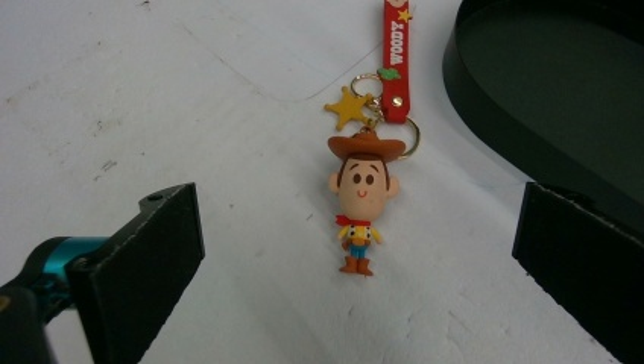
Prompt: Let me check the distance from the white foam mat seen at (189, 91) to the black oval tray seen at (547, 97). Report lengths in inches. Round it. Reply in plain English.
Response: That's roughly 9 inches.

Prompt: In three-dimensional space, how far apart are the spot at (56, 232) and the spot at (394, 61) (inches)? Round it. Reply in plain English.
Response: I'd say 9 inches.

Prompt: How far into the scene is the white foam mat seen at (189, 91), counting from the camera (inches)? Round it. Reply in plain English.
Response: I'd say 9 inches.

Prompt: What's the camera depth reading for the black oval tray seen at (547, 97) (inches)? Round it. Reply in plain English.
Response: That's 8 inches.

